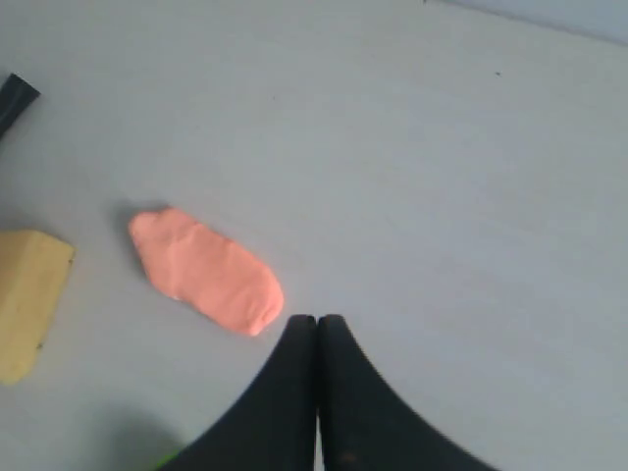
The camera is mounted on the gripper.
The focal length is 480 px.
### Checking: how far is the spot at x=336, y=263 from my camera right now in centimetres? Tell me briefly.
24.5 cm from the camera.

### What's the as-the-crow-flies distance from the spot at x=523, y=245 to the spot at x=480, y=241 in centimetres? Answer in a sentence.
My estimate is 2.0 cm.

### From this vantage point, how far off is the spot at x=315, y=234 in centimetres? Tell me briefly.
Maybe 25.0 cm.

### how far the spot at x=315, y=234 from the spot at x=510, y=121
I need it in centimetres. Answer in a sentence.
It comes to 11.7 cm.

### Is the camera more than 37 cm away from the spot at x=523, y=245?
No

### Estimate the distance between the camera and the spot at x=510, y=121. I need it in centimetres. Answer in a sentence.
The camera is 25.3 cm from the spot at x=510, y=121.

